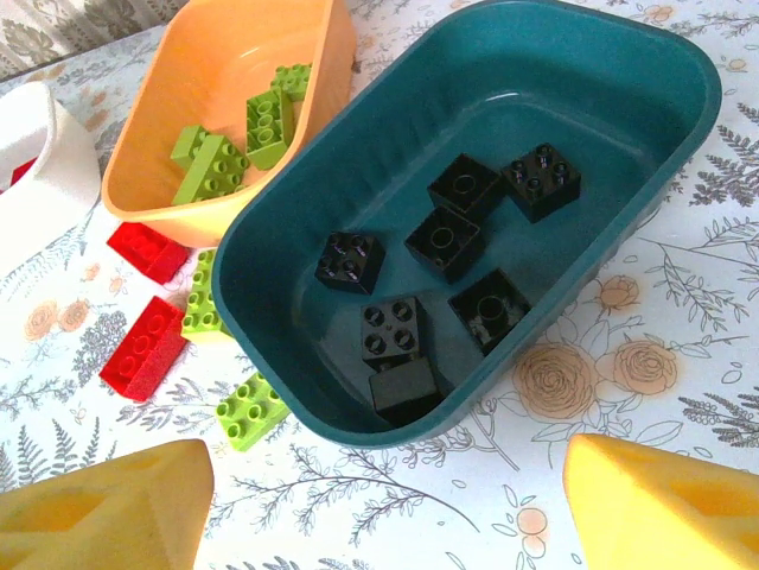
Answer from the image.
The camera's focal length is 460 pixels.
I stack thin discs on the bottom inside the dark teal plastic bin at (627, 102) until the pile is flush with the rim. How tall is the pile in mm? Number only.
63

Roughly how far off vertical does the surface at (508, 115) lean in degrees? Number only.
89

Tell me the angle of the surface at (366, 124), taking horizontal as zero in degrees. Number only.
83

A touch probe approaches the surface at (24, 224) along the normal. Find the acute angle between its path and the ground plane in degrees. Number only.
11

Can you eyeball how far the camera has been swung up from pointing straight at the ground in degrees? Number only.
33

